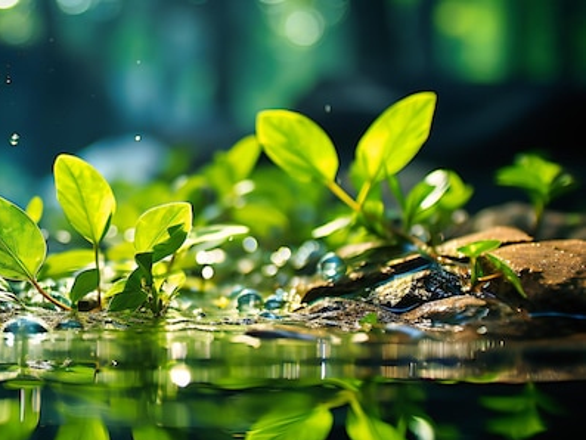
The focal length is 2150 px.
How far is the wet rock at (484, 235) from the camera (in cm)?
57.7
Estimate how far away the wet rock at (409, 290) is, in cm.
54.0
